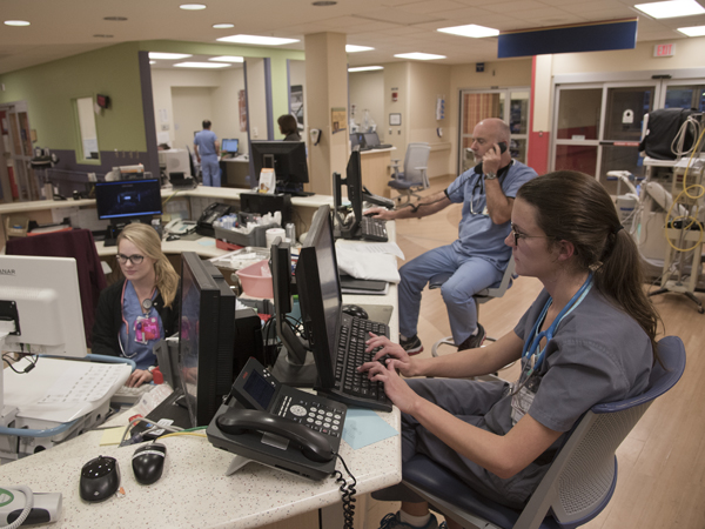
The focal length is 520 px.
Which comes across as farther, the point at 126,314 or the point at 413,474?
the point at 126,314

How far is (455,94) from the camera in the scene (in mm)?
12227

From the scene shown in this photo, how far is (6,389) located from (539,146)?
885 cm

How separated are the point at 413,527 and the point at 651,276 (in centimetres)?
432

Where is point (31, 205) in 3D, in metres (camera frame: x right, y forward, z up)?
(-2.52, 4.07, 0.47)

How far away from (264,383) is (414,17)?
5447 mm

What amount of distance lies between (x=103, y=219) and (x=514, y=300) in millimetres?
3441

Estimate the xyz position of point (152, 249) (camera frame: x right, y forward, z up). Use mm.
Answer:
(-879, 2271, 64)

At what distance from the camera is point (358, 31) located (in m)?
6.51

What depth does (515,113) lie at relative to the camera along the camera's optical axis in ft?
37.7

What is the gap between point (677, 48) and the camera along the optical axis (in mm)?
7879

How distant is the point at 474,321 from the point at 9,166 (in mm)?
12602

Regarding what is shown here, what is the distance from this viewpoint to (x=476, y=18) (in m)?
5.85

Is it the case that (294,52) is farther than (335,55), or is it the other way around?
(294,52)

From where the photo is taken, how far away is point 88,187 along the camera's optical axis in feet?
14.4

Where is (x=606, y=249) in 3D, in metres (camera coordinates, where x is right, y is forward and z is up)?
(0.63, 1.28, 0.04)

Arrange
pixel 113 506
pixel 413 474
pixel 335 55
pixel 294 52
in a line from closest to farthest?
pixel 113 506, pixel 413 474, pixel 335 55, pixel 294 52

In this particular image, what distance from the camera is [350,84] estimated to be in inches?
515

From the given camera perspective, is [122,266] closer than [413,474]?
No

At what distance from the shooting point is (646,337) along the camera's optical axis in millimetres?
1177

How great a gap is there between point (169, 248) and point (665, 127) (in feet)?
14.1

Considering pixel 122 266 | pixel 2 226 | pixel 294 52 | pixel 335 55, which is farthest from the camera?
pixel 294 52

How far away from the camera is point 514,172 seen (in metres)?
2.98
